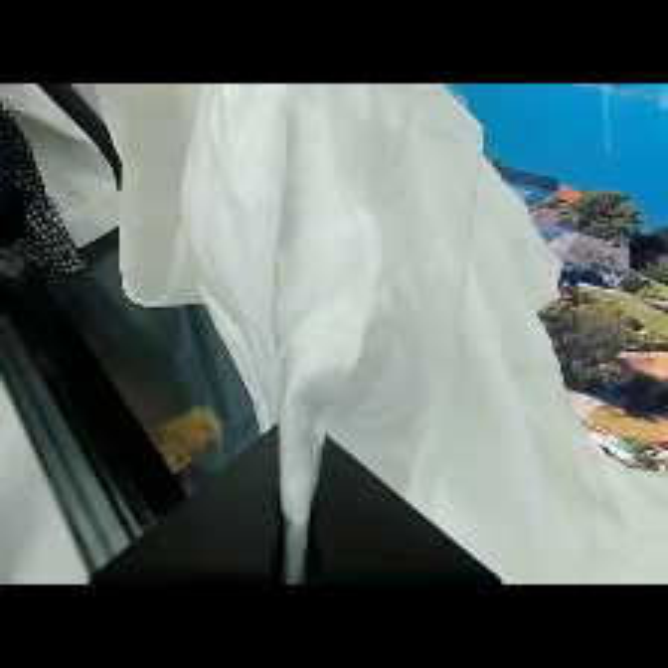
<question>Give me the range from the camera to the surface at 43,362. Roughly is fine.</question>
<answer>87 centimeters</answer>
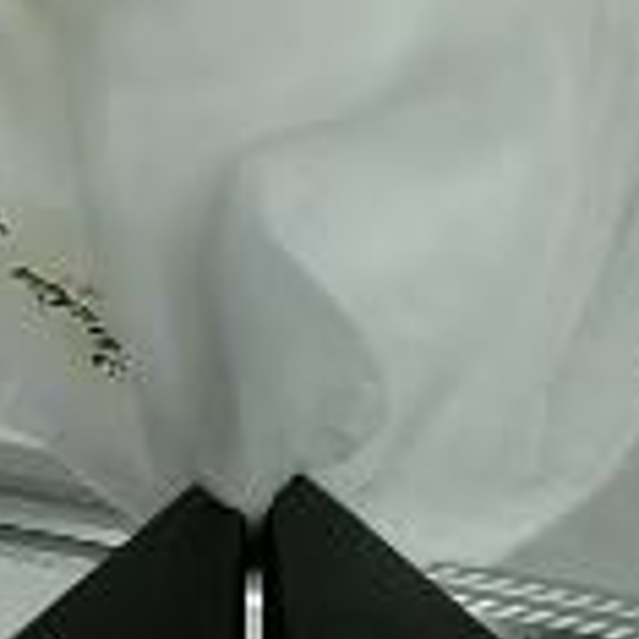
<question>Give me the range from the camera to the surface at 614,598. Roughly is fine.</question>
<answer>41 centimeters</answer>
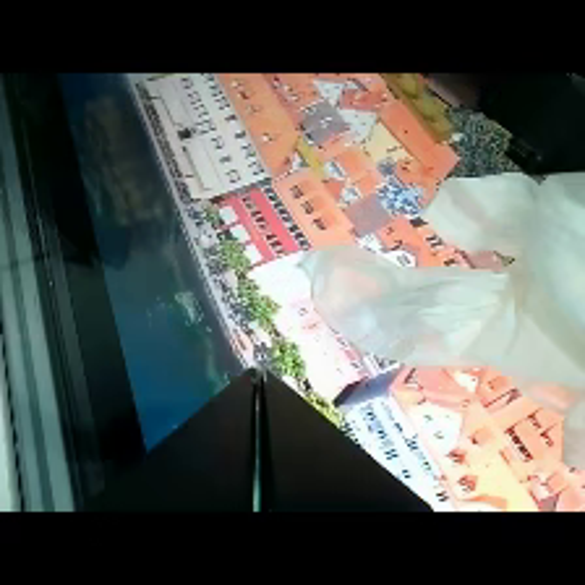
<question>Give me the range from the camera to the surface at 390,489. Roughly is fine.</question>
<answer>15 centimeters</answer>
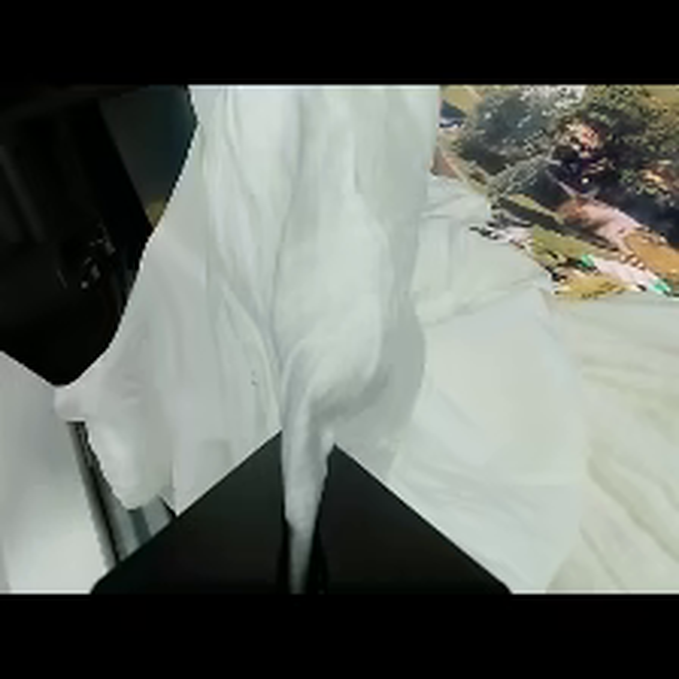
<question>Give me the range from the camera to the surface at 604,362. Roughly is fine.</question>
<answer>40 centimeters</answer>
